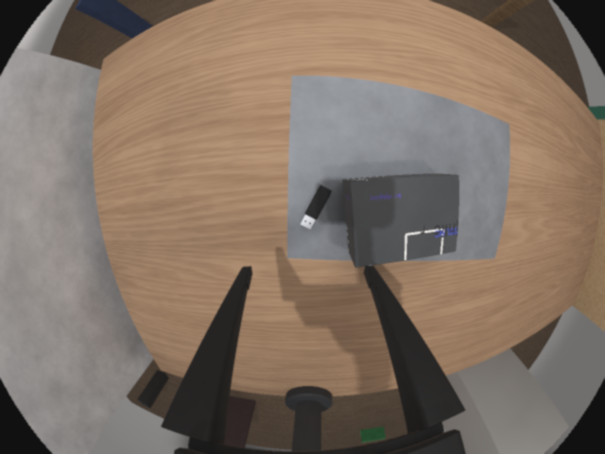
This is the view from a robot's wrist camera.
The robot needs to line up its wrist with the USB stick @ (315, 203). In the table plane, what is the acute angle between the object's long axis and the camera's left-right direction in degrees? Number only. 63
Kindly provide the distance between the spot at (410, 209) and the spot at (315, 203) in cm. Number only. 9.4
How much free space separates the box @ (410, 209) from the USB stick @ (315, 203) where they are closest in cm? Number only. 1.2
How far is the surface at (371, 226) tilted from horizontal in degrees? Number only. 0
